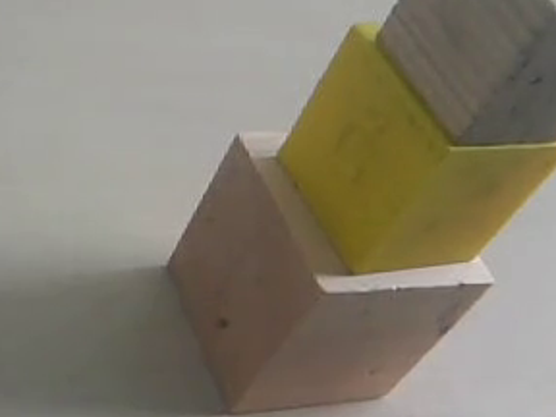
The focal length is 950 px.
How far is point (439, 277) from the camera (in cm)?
34.4
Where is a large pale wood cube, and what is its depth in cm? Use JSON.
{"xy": [294, 331], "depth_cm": 33.5}
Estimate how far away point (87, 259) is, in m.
0.40
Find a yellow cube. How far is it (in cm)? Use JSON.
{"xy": [400, 199], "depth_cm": 30.5}
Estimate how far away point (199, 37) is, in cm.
53.4
